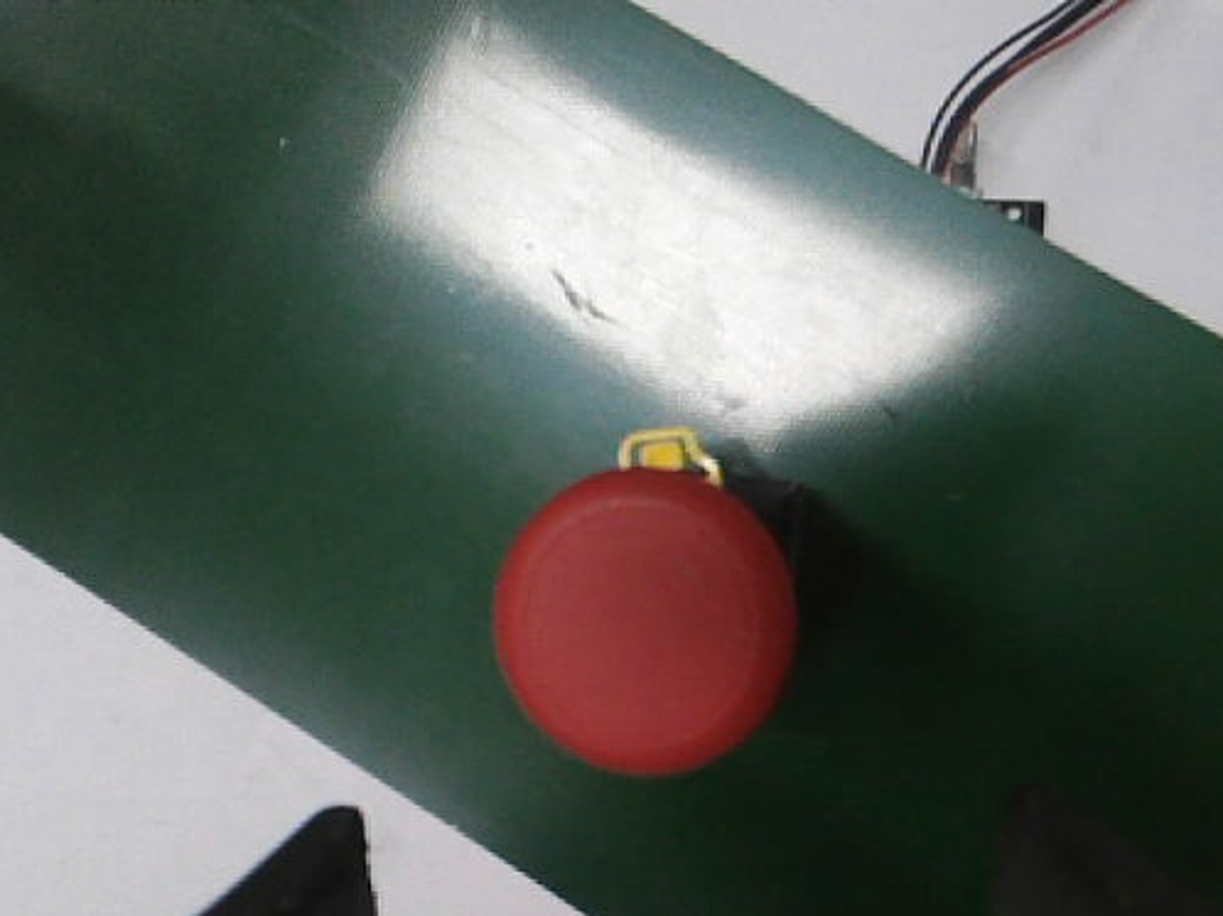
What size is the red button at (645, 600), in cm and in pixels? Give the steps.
Physical span: about 3.6 cm
Edge pixels: (645, 470), (645, 774)
Apparent span = 774 - 470 = 304 px
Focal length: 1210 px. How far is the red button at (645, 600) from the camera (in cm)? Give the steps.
Depth = focal length * physical span / apparent span = 1210 * 3.6 / 304 = 14.3 cm
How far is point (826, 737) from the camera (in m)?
0.219
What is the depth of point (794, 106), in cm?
21.2
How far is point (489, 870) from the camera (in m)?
0.307
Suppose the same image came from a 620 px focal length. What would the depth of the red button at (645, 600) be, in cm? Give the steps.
Depth = focal length * physical span / apparent span = 620 * 3.6 / 304 = 7.3 cm
